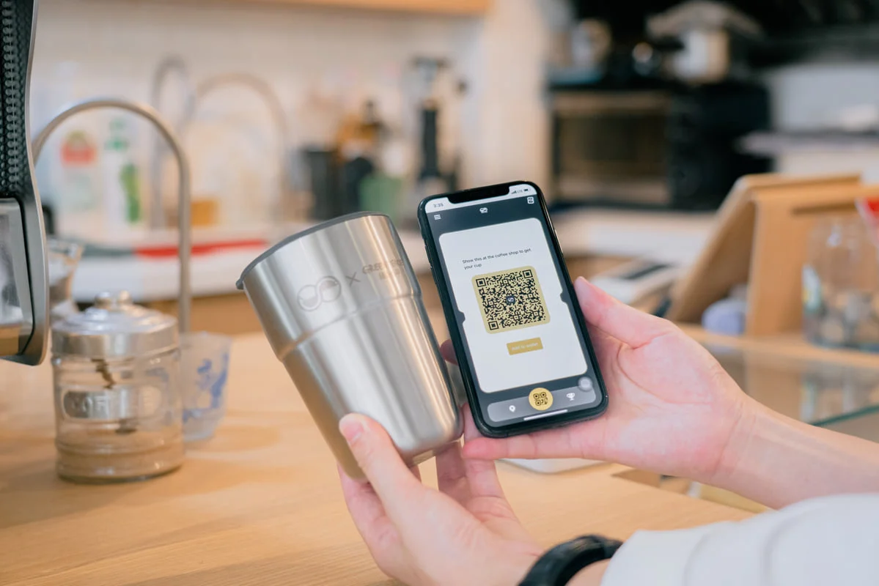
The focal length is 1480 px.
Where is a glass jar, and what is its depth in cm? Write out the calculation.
Location: (117, 392)
Endpoints: (115, 295), (119, 480)
Size in the image = sqrt((119 - 115)**2 + (480 - 295)**2) = 185 px
True size ~ 12.3 cm
Depth = focal length * true size / size in the image = 1480 * 12.3 / 185 = 98.4 cm
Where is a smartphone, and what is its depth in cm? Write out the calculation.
Location: (512, 309)
Endpoints: (469, 190), (552, 425)
Size in the image = sqrt((552 - 469)**2 + (425 - 190)**2) = 249 px
True size ~ 15.3 cm
Depth = focal length * true size / size in the image = 1480 * 15.3 / 249 = 90.9 cm
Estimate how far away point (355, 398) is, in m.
0.802
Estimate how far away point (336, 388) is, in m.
0.803
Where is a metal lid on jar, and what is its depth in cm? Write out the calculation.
Location: (114, 330)
Endpoints: (52, 333), (176, 327)
Size in the image = sqrt((176 - 52)**2 + (333 - 327)**2) = 124 px
True size ~ 8.2 cm
Depth = focal length * true size / size in the image = 1480 * 8.2 / 124 = 97.9 cm
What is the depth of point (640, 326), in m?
0.903
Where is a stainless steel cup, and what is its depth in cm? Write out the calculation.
Location: (356, 335)
Endpoints: (298, 234), (427, 458)
Size in the image = sqrt((427 - 298)**2 + (458 - 234)**2) = 258 px
True size ~ 14.1 cm
Depth = focal length * true size / size in the image = 1480 * 14.1 / 258 = 80.9 cm
